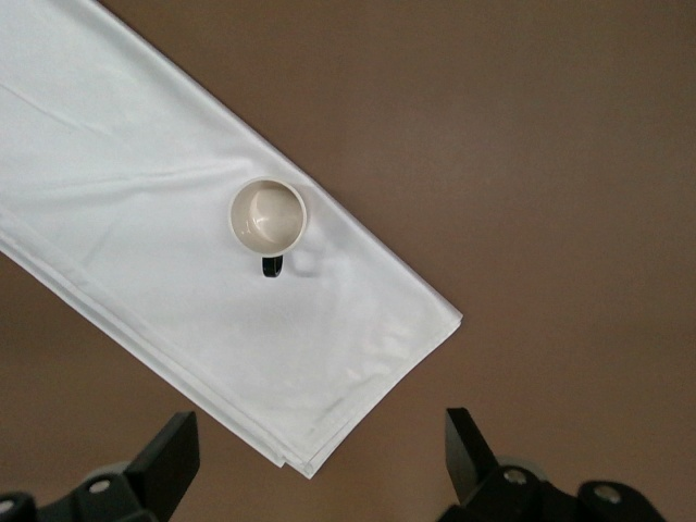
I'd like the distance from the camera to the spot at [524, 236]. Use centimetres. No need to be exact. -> 50 centimetres
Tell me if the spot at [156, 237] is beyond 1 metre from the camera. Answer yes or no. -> no
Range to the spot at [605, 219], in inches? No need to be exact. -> 19 inches
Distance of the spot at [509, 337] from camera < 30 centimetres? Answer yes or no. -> no
